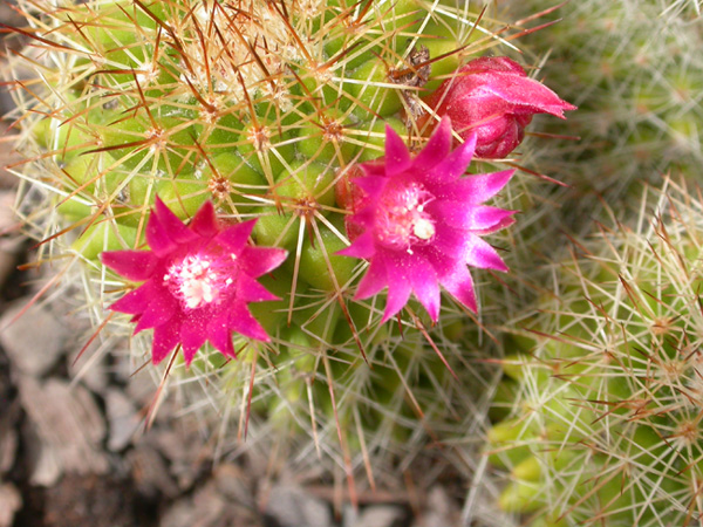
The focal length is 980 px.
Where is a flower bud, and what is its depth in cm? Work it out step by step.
Location: (493, 103)
Edge pixels: (427, 101), (575, 107)
Apparent span = √((575 − 427)² + (107 − 101)²) = 148 px
True span ≈ 1.5 cm
Depth = focal length × true span ÷ apparent span = 980 × 1.5 ÷ 148 = 9.9 cm
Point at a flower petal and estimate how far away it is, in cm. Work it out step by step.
Location: (524, 93)
Edge pixels: (475, 75), (574, 109)
Apparent span = √((574 − 475)² + (109 − 75)²) = 105 px
True span ≈ 1.0 cm
Depth = focal length × true span ÷ apparent span = 980 × 1.0 ÷ 105 = 9.3 cm
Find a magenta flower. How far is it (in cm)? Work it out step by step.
Location: (427, 221)
Edge pixels: (389, 317), (448, 118)
Apparent span = √((448 − 389)² + (317 − 118)²) = 208 px
True span ≈ 1.9 cm
Depth = focal length × true span ÷ apparent span = 980 × 1.9 ÷ 208 = 9.0 cm
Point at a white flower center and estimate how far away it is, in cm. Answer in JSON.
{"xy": [199, 279], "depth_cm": 8.7}
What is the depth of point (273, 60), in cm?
9.7
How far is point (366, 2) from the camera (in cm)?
9.9
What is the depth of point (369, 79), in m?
0.095
